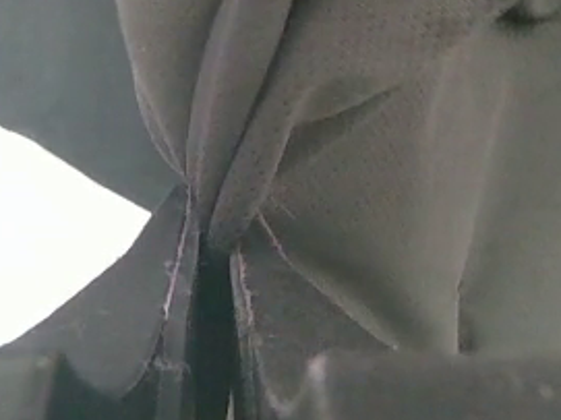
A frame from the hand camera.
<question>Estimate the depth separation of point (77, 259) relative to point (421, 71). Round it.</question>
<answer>about 18 centimetres</answer>
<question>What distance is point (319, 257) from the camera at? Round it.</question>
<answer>about 16 centimetres</answer>
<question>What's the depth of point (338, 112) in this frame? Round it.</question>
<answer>about 14 centimetres</answer>
